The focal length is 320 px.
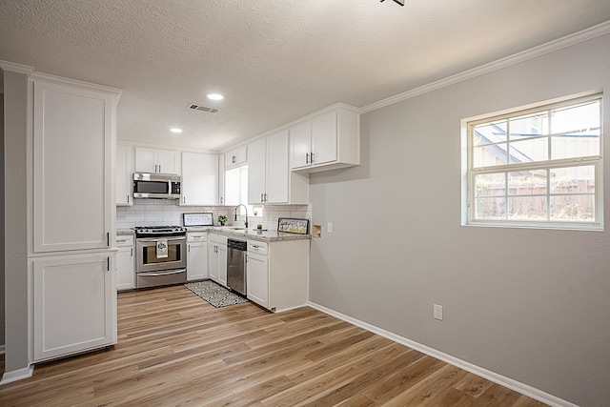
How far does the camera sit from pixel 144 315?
3.87 metres

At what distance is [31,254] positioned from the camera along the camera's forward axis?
2.58 metres

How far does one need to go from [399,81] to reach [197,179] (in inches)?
169

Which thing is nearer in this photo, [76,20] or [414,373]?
[76,20]

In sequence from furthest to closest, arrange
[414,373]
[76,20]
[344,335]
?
[344,335]
[414,373]
[76,20]

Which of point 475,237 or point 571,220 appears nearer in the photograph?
point 571,220

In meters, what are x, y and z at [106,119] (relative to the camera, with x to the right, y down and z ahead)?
(-1.81, -0.76, 2.92)

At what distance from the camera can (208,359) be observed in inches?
109

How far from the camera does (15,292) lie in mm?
2504

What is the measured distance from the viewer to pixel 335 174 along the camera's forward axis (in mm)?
3953

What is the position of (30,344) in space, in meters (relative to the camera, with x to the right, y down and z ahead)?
(-2.20, 1.13, 2.58)

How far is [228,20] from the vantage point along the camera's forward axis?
1.92m

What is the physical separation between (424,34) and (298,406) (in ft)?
8.44

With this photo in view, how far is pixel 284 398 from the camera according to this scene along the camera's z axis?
2215 mm

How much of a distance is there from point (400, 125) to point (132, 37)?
2.38 meters

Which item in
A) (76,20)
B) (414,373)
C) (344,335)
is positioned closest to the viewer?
(76,20)

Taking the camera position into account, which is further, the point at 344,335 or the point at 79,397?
the point at 344,335

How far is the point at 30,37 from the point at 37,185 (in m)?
1.14

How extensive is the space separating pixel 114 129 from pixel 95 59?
0.73 meters

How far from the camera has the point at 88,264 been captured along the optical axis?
283cm

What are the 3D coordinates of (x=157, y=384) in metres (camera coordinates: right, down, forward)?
(-1.09, 1.34, 2.38)

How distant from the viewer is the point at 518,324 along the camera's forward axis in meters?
2.33

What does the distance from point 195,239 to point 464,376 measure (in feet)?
14.8
